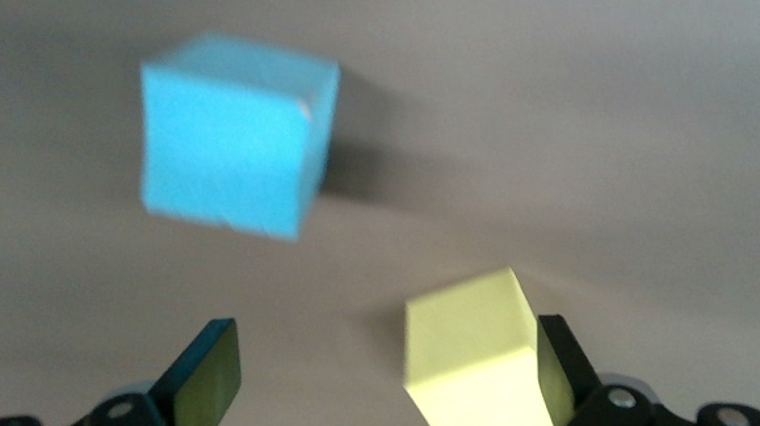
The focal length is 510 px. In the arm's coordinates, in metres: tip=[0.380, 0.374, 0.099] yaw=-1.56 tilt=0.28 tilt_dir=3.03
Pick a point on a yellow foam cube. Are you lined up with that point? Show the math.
Yellow foam cube: at (474, 363)
Where the gripper would land: (406, 177)
Error right in the image ≈ 0.033 m
Error up in the image ≈ -0.071 m
Image right, in the arm's axes = (cos(yaw), sin(yaw)) = (cos(-1.56), sin(-1.56)) = (0.011, -1.000)
Image up, in the arm's axes = (-sin(yaw), cos(yaw)) = (1.000, 0.011)
Move = error right × image right + error up × image up = 0.033 × (0.011, -1.000) + (-0.071) × (1.000, 0.011) = (-0.071, -0.034) m
Target = tip + move = (0.380, 0.374) + (-0.071, -0.034) = (0.309, 0.340) m
Length of the move = √((-0.071)² + (-0.034)²) = 0.079 m
Lined up (within 0.02 m)? 0.079 ≥ 0.02, so no
